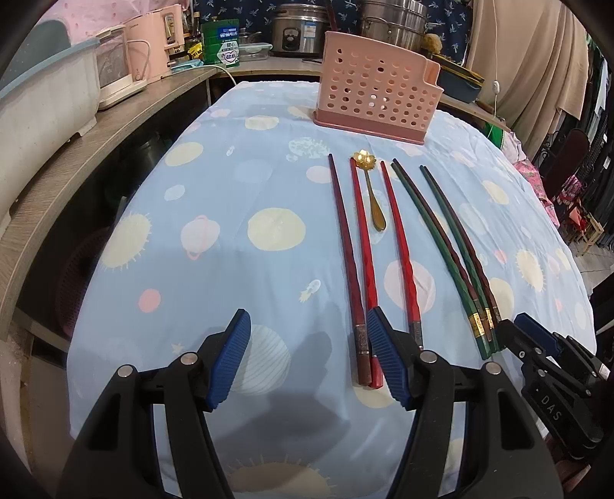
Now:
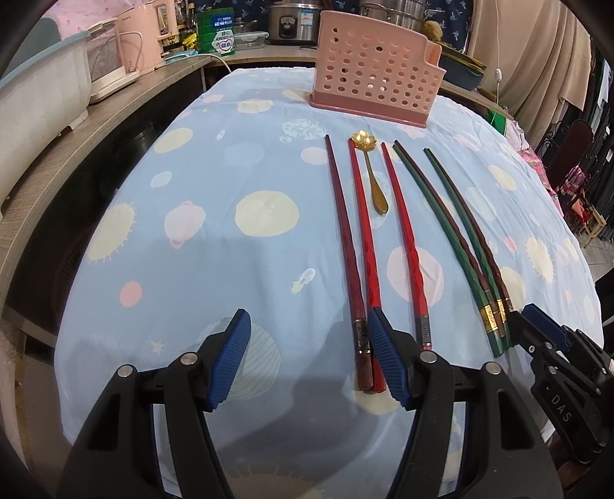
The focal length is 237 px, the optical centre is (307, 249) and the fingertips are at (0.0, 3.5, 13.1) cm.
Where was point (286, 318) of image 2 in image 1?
[295, 323]
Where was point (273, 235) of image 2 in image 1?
[282, 249]
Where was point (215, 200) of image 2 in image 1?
[227, 215]
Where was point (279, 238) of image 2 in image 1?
[288, 252]
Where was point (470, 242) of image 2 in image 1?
[461, 255]
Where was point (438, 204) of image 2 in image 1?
[432, 220]
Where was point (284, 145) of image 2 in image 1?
[291, 163]
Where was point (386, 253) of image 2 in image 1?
[383, 267]
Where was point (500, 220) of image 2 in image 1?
[491, 234]
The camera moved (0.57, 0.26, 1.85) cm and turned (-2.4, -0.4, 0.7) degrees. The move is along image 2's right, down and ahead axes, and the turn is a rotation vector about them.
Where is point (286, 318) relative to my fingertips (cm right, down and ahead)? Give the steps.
Match in image 1: (295, 323)
Lens distortion: small
Without the rotation = (295, 323) rotated by (2.4, 0.4, -0.7) degrees = (298, 312)
Disparity in x = 298 - 286 = 12 px
Pixels from centre = 298 - 307 = -9 px
Depth = (focal length · move right - pixels from centre · move ahead) / disparity = (237 · 0.57 - (-9) · 1.85) / 12 = (135.09 - (-16.65)) / 12 = 151.74 / 12 = 12.6 cm
Right of the camera = (x - centre x) · depth / focal length = (286 - 307) · 12.6 / 237 = -1.1 cm
Down from the camera = (y - centre y) · depth / focal length = (318 - 249) · 12.6 / 237 = 3.7 cm
Offset = (right, down, depth) - fingertips = (-1.1, 3.7, 12.6) - (0.0, 3.5, 13.1) = (-1.1, 0.2, -0.5) cm
Is that point where the fingertips would close? yes
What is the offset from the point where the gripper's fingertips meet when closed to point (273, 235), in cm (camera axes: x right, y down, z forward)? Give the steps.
Match in image 1: (282, 249)
Lens distortion: small
Without the rotation = (282, 249) rotated by (2.4, 0.4, -0.7) degrees = (284, 239)
Disparity in x = 284 - 273 = 11 px
Pixels from centre = 284 - 307 = -23 px
Depth = (focal length · move right - pixels from centre · move ahead) / disparity = (237 · 0.57 - (-23) · 1.85) / 11 = (135.09 - (-42.55)) / 11 = 177.64 / 11 = 16.1 cm
Right of the camera = (x - centre x) · depth / focal length = (273 - 307) · 16.1 / 237 = -2.3 cm
Down from the camera = (y - centre y) · depth / focal length = (235 - 249) · 16.1 / 237 = -1.0 cm
Offset = (right, down, depth) - fingertips = (-2.3, -1.0, 16.1) - (0.0, 3.5, 13.1) = (-2.3, -4.5, 3.0) cm
Is that point where the fingertips would close? no
